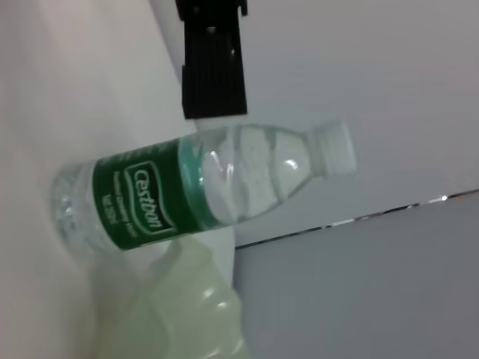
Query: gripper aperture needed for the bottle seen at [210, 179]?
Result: Around 2.2 in across.
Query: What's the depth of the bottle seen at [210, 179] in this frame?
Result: Estimated at 11.7 in.
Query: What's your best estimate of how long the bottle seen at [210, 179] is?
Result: It's 6.9 in long.
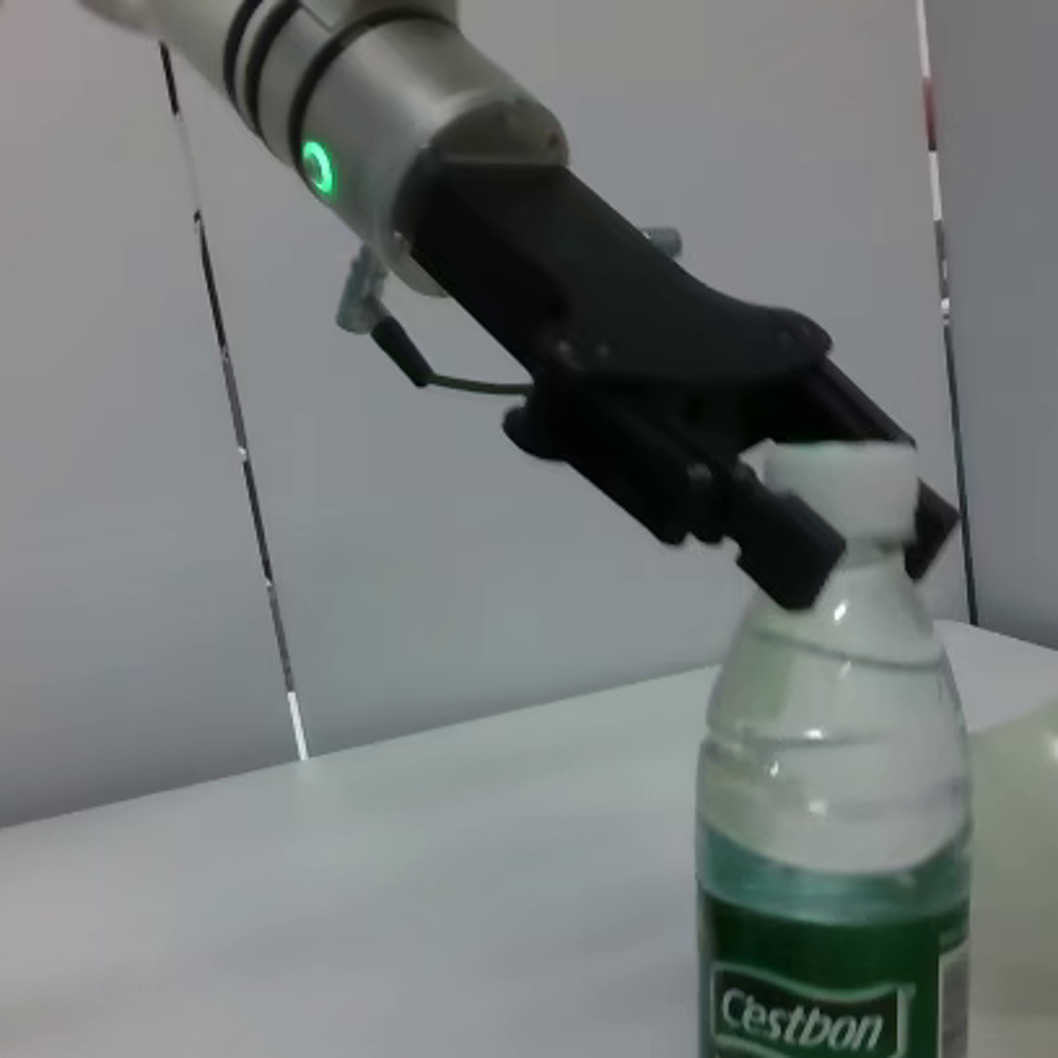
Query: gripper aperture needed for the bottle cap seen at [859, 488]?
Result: Around 0.7 in across.
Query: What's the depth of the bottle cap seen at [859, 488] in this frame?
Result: Estimated at 12.6 in.
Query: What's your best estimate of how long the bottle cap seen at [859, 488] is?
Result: It's 1.2 in long.
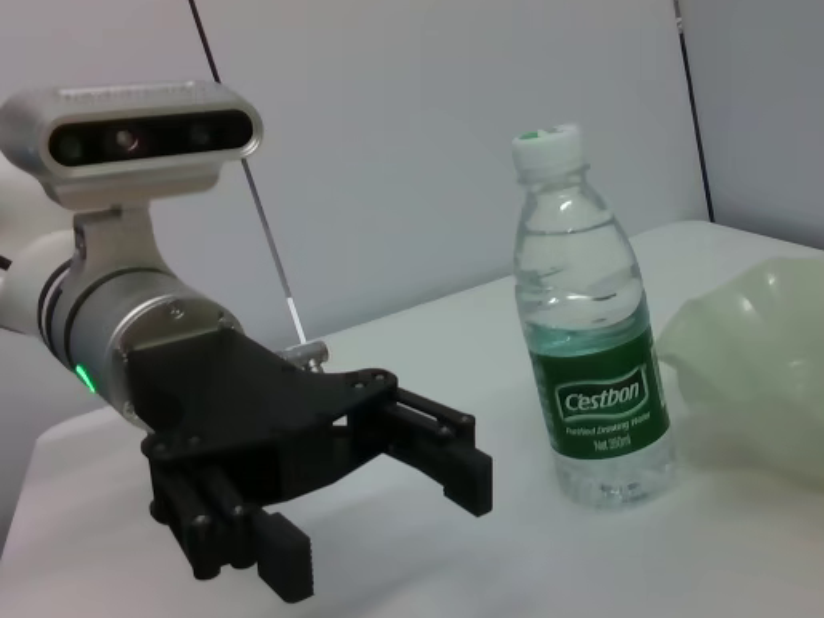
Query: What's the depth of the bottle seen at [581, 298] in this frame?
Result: Estimated at 16.8 in.
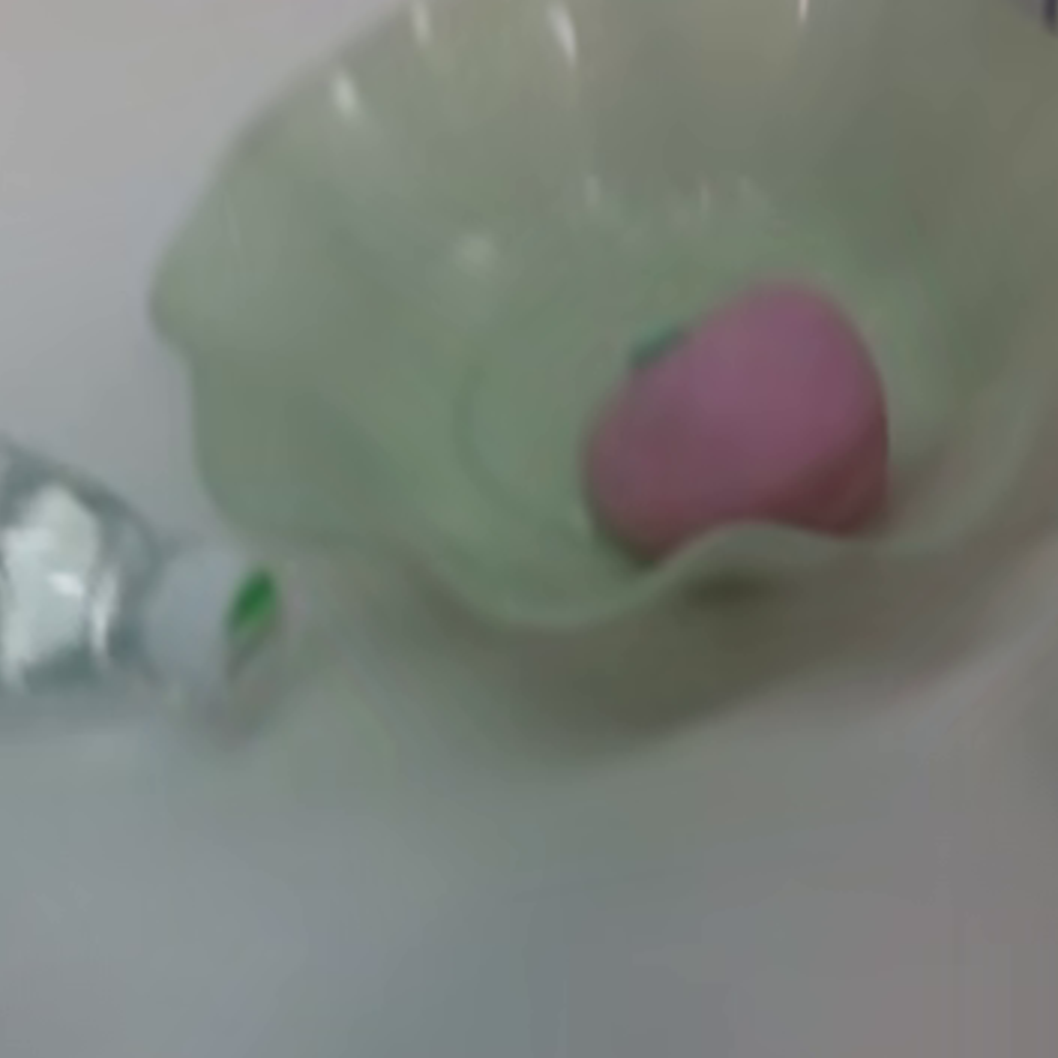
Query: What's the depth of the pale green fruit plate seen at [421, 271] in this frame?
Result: Estimated at 18.5 in.
